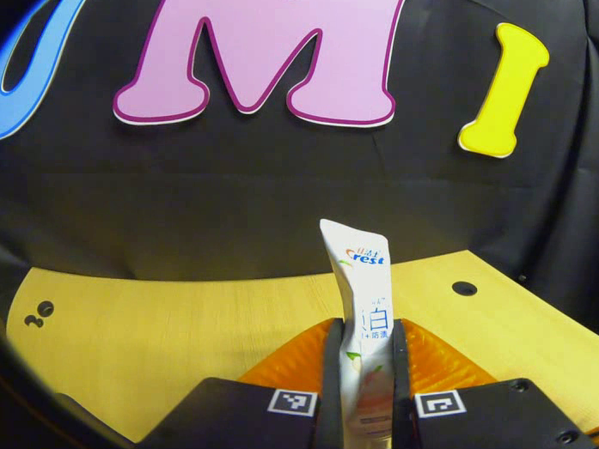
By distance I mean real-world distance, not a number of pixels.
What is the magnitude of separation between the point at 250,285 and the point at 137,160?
0.301m

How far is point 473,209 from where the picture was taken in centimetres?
47.6

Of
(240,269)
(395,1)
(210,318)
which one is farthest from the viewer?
(240,269)

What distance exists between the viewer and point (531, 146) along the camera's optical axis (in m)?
0.407

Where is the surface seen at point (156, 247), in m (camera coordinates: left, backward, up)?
(0.237, -0.407, -0.047)

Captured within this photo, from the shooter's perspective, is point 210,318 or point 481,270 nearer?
point 210,318

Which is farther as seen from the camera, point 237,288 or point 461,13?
point 237,288

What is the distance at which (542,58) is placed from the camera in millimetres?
284

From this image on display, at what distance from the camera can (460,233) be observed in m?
0.512

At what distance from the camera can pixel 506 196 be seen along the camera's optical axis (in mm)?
470

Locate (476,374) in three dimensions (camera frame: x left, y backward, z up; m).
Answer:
(-0.058, -0.071, -0.065)

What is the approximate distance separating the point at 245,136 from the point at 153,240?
0.239m

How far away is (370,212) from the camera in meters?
0.434

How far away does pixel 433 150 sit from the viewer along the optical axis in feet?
1.255

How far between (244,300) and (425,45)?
0.530m

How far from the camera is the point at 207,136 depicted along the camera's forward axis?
0.314 metres

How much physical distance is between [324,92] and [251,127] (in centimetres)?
10.3

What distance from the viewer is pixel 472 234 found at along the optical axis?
20.54 inches

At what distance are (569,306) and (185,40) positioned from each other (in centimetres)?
114.3

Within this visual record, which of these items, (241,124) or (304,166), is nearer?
(241,124)

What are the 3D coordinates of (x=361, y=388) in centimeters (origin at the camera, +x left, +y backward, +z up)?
(-2.1, -10.1, -8.4)

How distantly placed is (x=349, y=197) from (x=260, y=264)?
0.196m

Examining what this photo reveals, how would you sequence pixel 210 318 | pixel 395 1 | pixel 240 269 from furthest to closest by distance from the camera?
1. pixel 240 269
2. pixel 210 318
3. pixel 395 1
